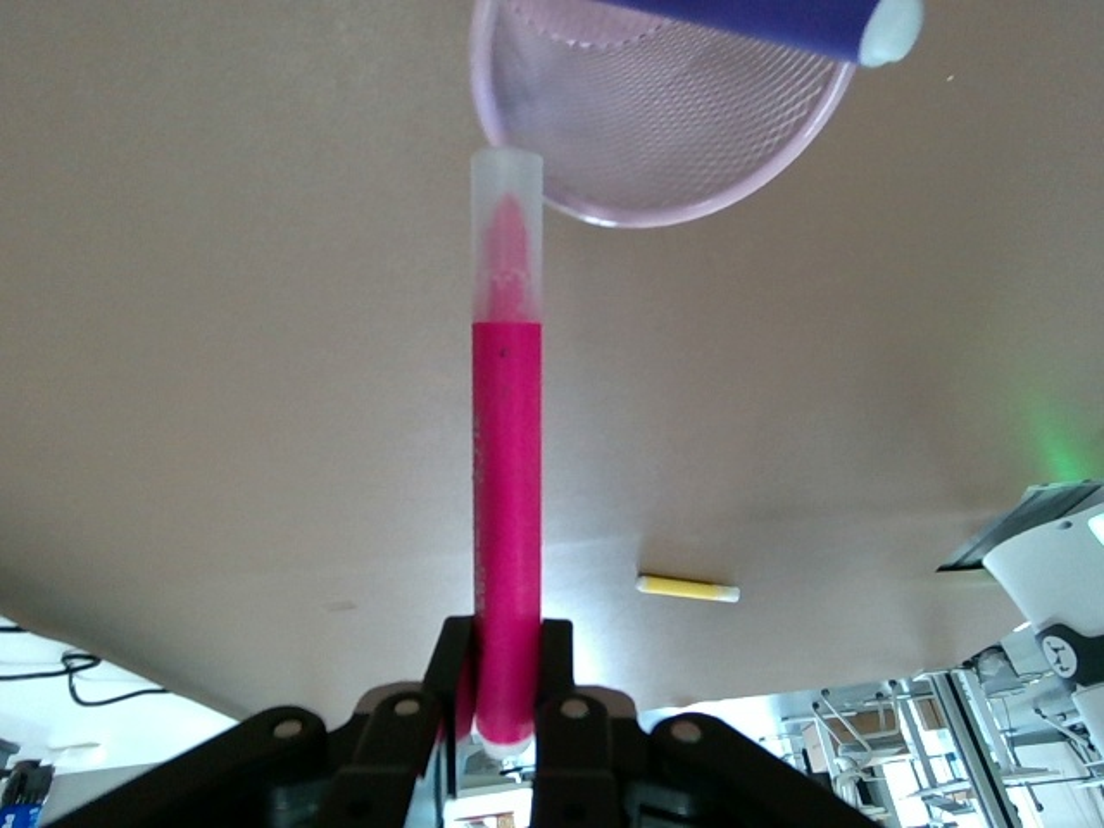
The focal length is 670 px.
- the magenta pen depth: 0.14 m
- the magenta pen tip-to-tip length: 0.13 m
